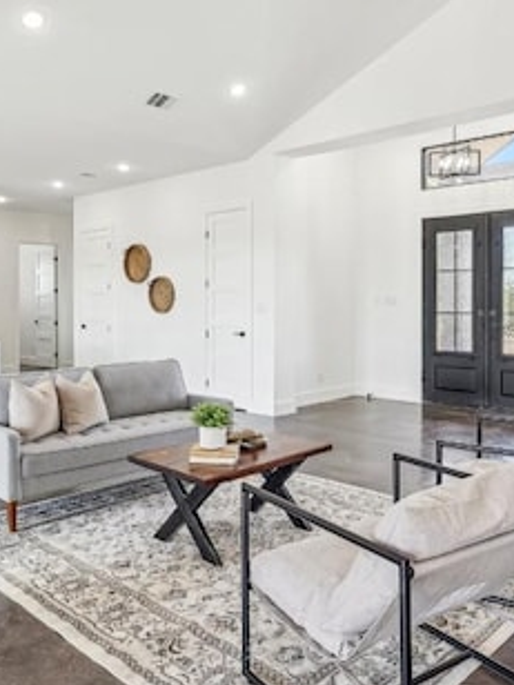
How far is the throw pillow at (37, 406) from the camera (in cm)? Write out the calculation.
Edge pixels: (34, 382), (34, 441)
Physical size ≈ 34.7 cm
Apparent size = 441 − 382 = 59 px
Focal length ≈ 660 px
Depth = focal length × physical size / apparent size = 660 × 34.7 / 59 = 388.2 cm
